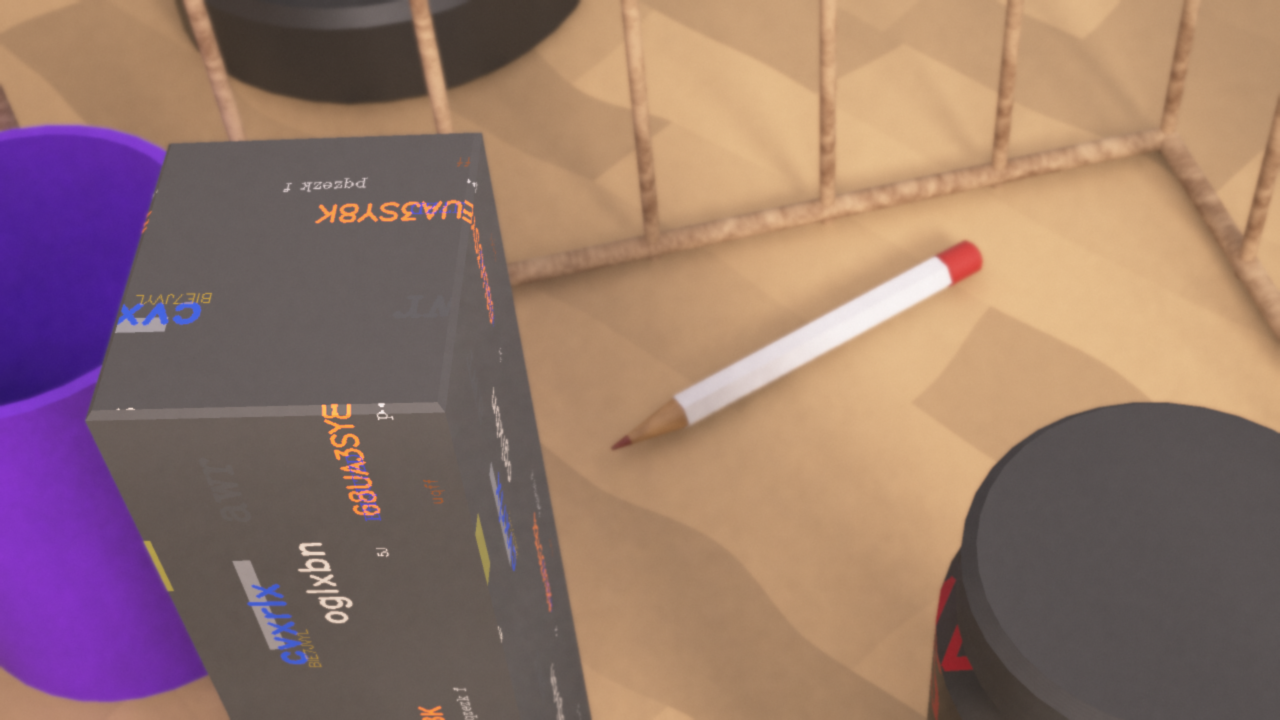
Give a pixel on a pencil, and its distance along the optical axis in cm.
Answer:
[809, 342], 44.0 cm

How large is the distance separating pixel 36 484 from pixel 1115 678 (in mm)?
208

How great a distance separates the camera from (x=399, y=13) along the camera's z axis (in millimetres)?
499

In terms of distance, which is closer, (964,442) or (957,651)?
(957,651)

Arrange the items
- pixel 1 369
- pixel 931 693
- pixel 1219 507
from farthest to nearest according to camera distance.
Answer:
pixel 1 369 → pixel 931 693 → pixel 1219 507

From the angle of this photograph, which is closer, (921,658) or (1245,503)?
(1245,503)

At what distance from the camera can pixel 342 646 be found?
229 millimetres

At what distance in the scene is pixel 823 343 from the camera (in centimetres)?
44.2

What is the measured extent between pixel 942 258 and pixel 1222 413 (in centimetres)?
20.5

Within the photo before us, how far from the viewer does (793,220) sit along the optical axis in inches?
18.59

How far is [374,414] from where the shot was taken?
0.194m

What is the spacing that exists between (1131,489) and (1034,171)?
0.246m

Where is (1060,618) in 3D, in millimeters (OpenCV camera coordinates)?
(54, 33, 233)

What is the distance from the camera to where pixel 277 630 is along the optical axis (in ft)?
0.745

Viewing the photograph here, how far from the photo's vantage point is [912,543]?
1.343 feet

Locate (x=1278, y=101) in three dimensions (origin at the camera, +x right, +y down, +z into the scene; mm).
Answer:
(146, -59, 412)

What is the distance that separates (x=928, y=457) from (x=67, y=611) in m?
0.196

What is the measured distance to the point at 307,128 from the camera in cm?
52.0
